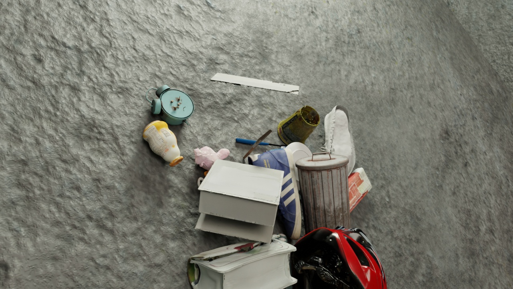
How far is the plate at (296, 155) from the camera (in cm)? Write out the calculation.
Edges: (287, 145), (299, 189)
Physical size parallel to the image plane ~ 12.8 cm
Apparent size = sqrt((299 - 287)**2 + (189 - 145)**2) = 46 px
Focal length ~ 370 px
Distance from the camera = focal length * physical size / apparent size = 370 * 12.8 / 46 = 103.0 cm
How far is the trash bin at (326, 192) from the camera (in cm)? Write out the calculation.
Edges: (322, 152), (322, 227)
Physical size parallel to the image plane ~ 18.8 cm
Apparent size = 227 - 152 = 75 px
Distance from the camera = focal length * physical size / apparent size = 370 * 18.8 / 75 = 92.7 cm
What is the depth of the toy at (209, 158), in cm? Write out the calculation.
Edges: (193, 149), (229, 153)
Physical size parallel to the image plane ~ 8.9 cm
Apparent size = sqrt((229 - 193)**2 + (153 - 149)**2) = 36 px
Distance from the camera = focal length * physical size / apparent size = 370 * 8.9 / 36 = 91.5 cm
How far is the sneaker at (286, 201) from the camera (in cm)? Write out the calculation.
Edges: (253, 154), (297, 239)
Physical size parallel to the image plane ~ 23.9 cm
Apparent size = sqrt((297 - 253)**2 + (239 - 154)**2) = 96 px
Distance from the camera = focal length * physical size / apparent size = 370 * 23.9 / 96 = 92.1 cm
